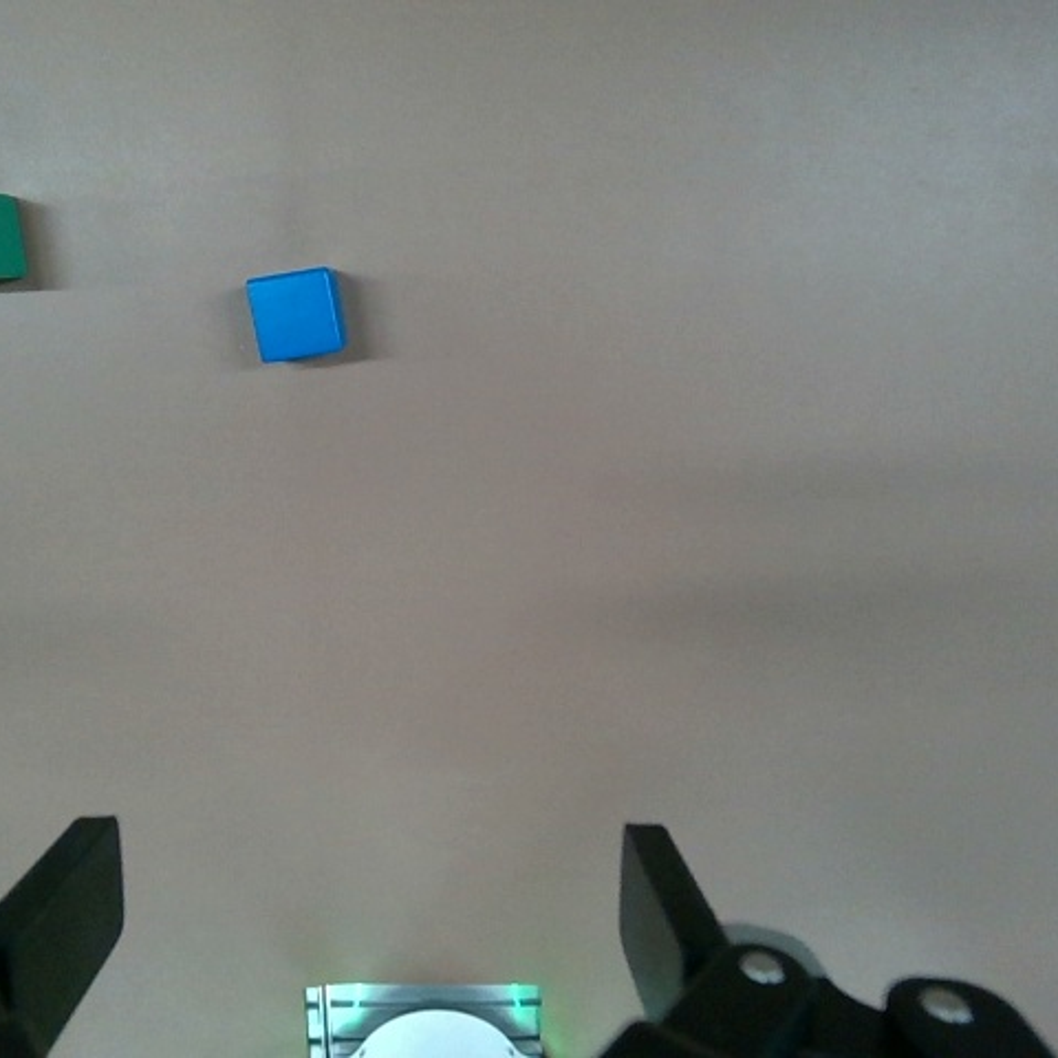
Ignore everything else; how wide is the blue block at (296, 314)?
I'd put it at 5.3 cm.
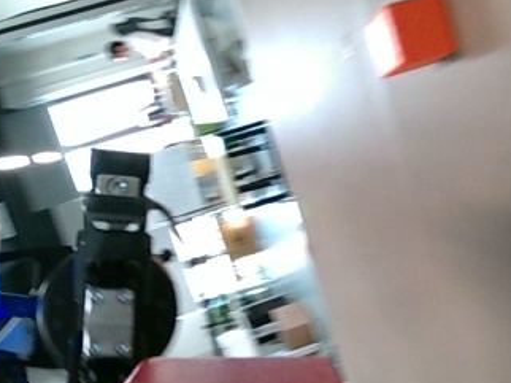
Ignore everything else; how wide is the orange block?
I'd put it at 7.0 cm.
